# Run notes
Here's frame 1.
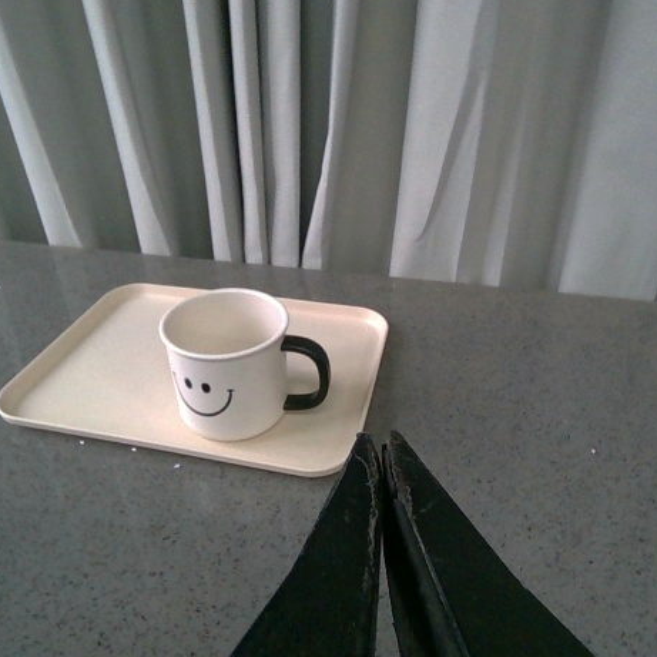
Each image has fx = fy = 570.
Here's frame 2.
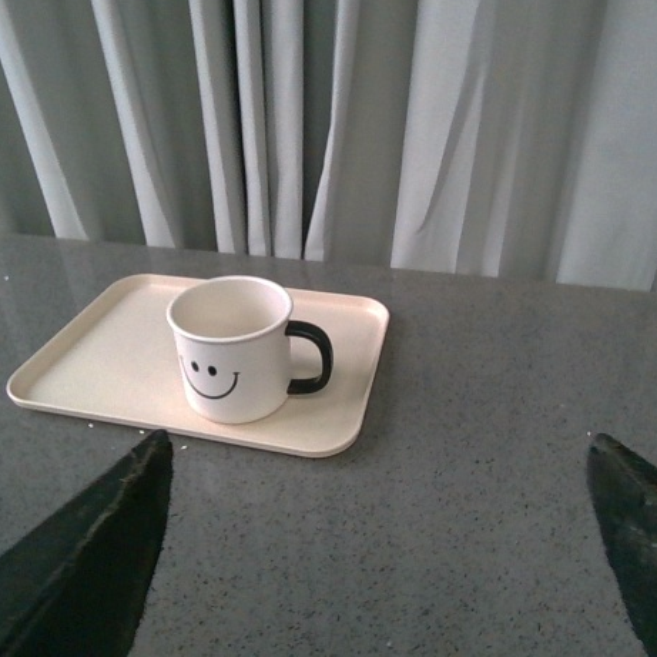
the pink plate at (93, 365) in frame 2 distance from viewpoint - 0.513 m.
